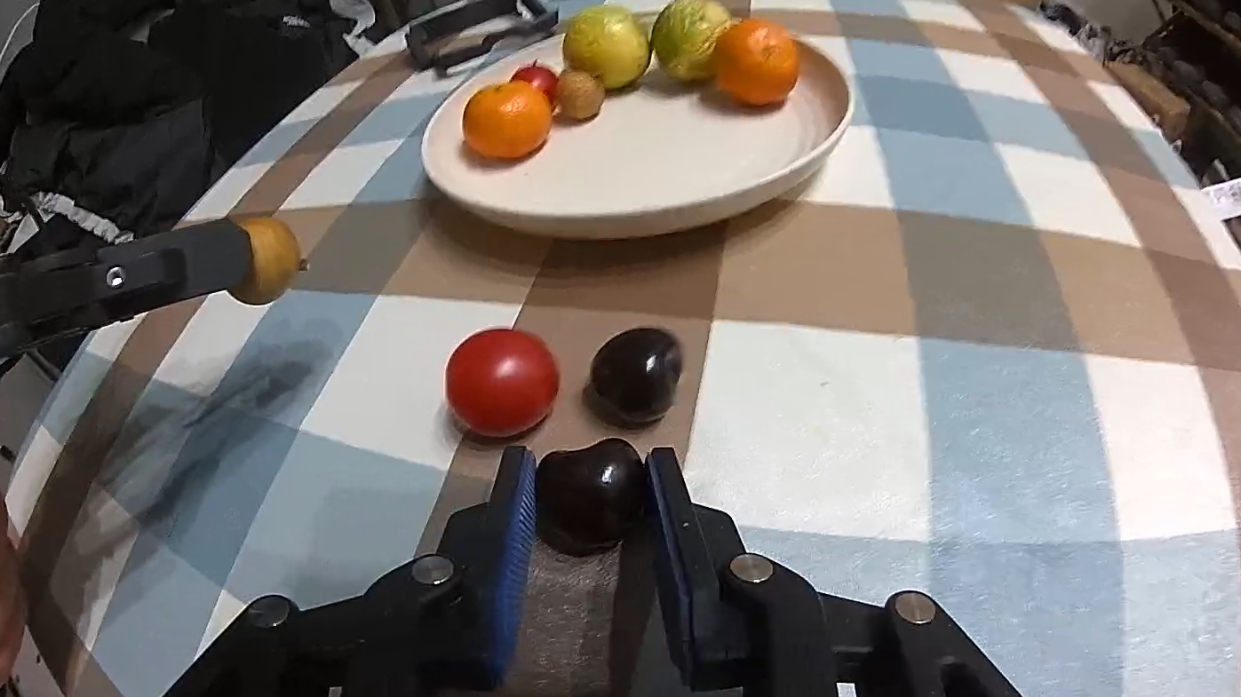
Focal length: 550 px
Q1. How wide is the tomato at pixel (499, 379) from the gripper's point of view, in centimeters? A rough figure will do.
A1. 3 cm

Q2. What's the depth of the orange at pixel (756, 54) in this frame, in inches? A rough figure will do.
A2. 8 in

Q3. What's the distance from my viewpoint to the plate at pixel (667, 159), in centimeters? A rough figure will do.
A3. 23 cm

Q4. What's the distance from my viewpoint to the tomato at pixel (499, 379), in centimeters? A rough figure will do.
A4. 14 cm

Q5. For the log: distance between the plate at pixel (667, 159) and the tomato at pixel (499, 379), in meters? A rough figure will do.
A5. 0.14 m

